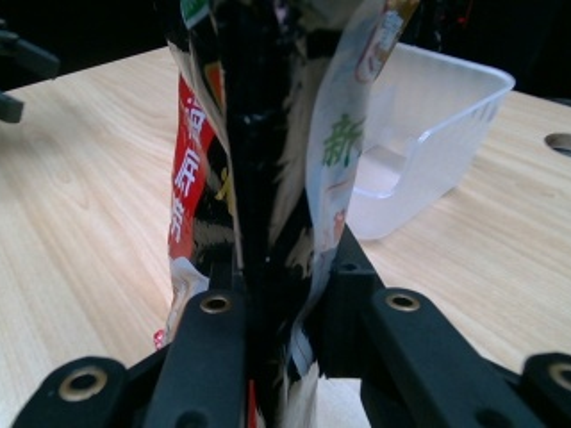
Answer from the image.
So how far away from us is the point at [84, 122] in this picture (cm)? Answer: The camera is 42.4 centimeters from the point at [84, 122].
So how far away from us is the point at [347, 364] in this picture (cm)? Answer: The camera is 8.2 centimeters from the point at [347, 364].
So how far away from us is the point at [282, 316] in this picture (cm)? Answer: The camera is 6.7 centimeters from the point at [282, 316].
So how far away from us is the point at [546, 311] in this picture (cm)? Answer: The camera is 24.7 centimeters from the point at [546, 311].
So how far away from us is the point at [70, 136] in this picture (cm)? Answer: The camera is 40.2 centimeters from the point at [70, 136].
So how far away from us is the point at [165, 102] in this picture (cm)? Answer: The camera is 46.5 centimeters from the point at [165, 102].
